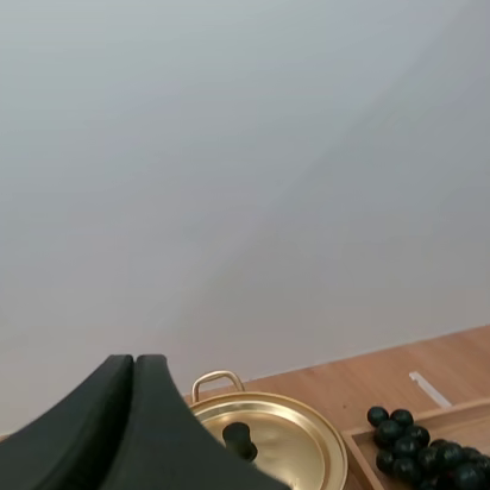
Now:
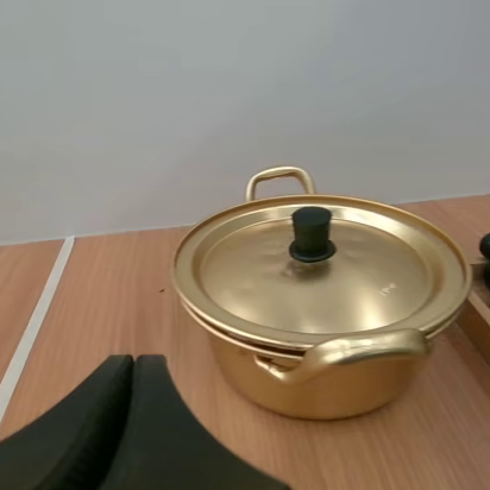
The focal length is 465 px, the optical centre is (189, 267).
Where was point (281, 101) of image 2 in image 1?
[212, 305]
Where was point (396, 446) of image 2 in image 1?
out of view
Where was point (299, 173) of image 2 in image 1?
[229, 374]
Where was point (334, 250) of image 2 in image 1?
[256, 451]
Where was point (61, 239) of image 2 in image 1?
hidden
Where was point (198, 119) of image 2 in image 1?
[150, 324]
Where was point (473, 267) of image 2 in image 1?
[366, 433]
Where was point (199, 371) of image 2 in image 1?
out of view
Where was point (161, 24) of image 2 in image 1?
[115, 264]
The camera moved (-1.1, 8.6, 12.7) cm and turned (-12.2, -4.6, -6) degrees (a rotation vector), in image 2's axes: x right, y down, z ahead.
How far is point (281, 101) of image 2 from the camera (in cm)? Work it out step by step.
Same point in image 1: (212, 305)
Lens distortion: small
With the camera's turn undone = (212, 305) rotated by (12.2, 4.6, 6) degrees = (251, 210)
Parallax in y = 210 - 101 = 109 px
Pixels from centre = 210 - 267 = -57 px
Depth = (focal length × move down - pixels from centre × move ahead) / parallax = (465 × 8.6 - (-57) × 12.7) / 109 = (3999 - (-723.9)) / 109 = 4722.9 / 109 = 43.3 cm
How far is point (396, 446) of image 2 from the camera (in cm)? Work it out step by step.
Same point in image 1: out of view, so can't triangulate
Depth ≈ 24.7 cm
